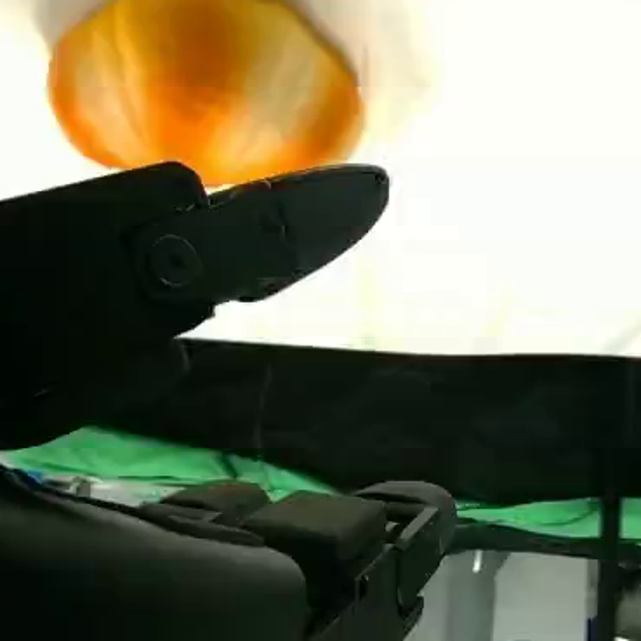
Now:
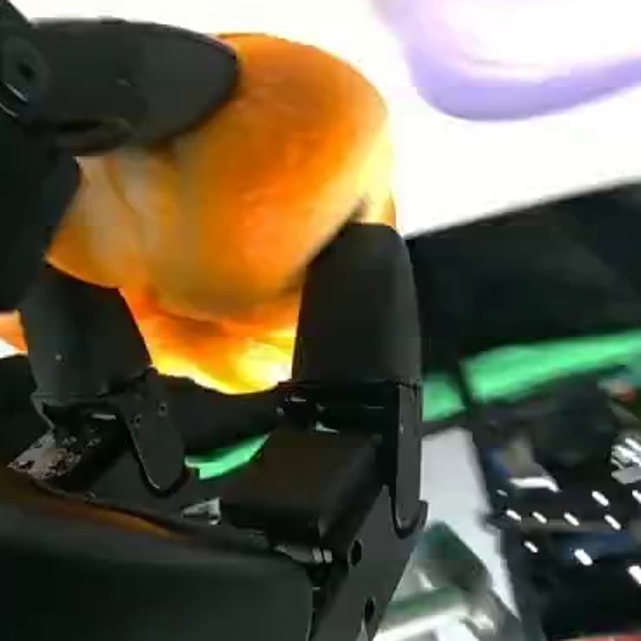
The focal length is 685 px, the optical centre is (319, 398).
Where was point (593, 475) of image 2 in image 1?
out of view
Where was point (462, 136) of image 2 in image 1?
out of view
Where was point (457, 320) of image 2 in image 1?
[628, 452]
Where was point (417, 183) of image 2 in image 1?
out of view
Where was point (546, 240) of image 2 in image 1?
out of view
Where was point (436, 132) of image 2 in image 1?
out of view
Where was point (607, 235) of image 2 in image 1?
out of view
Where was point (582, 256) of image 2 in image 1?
out of view
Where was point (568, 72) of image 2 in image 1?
out of view
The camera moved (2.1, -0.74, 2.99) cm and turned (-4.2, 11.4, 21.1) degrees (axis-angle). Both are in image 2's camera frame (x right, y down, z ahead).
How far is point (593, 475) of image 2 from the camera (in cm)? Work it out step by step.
In image 1: out of view, so can't triangulate
Estimated depth: about 436.0 cm
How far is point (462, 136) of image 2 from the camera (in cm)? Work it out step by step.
In image 1: out of view, so can't triangulate
Estimated depth: about 35.4 cm
